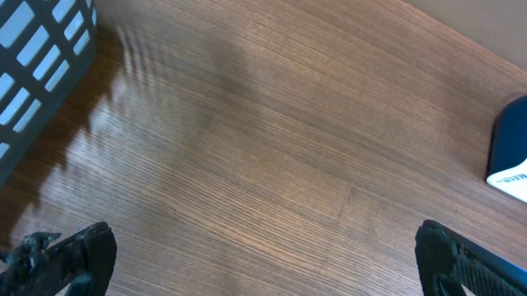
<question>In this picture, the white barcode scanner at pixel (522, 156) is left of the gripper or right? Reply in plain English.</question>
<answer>Right, judging by the image.</answer>
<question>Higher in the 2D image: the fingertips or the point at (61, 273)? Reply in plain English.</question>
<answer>In the 2D image, the fingertips appear higher than the point at (61, 273).</answer>
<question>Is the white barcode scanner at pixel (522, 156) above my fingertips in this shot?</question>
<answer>Yes.</answer>
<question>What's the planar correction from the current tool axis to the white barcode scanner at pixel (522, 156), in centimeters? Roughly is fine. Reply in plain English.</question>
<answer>Go 28 cm right and 9 cm down.</answer>
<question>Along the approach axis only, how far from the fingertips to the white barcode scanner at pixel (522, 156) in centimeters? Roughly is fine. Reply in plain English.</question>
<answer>Approx. 20 cm.</answer>
